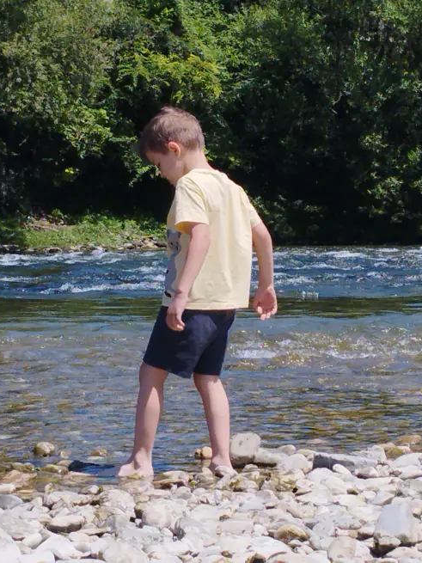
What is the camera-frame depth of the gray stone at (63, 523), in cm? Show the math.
Edge pixels: (47, 525), (85, 523)
True size parallel to the image plane: about 13.5 cm
Apparent size = sqrt((85 - 47)^2 + (525 - 523)^2) = 38 px
Focal length: about 1010 px
Distance from the camera = focal length * true size / apparent size = 1010 * 13.5 / 38 = 358.8 cm
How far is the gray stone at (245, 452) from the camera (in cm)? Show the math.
Edge pixels: (242, 432), (242, 467)
True size parallel to the image plane: about 16.6 cm
Apparent size = 467 - 432 = 35 px
Distance from the camera = focal length * true size / apparent size = 1010 * 16.6 / 35 = 479.0 cm
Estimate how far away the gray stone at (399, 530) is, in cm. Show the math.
Edge pixels: (395, 499), (395, 547)
True size parallel to the image plane: about 16.4 cm
Apparent size = 547 - 499 = 48 px
Distance from the camera = focal length * true size / apparent size = 1010 * 16.4 / 48 = 345.1 cm
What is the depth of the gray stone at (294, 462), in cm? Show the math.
Edge pixels: (277, 463), (311, 464)
True size parallel to the image plane: about 15.5 cm
Apparent size = sqrt((311 - 277)^2 + (464 - 463)^2) = 34 px
Distance from the camera = focal length * true size / apparent size = 1010 * 15.5 / 34 = 460.4 cm
